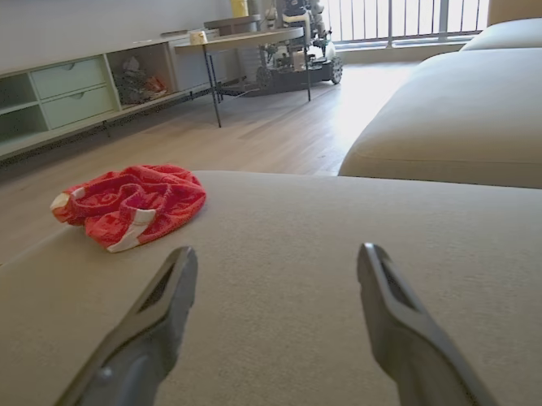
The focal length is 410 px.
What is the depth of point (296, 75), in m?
3.060
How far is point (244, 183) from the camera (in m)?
0.574
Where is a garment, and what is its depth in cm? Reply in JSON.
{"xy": [134, 204], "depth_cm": 45.7}
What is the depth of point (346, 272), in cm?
33.5
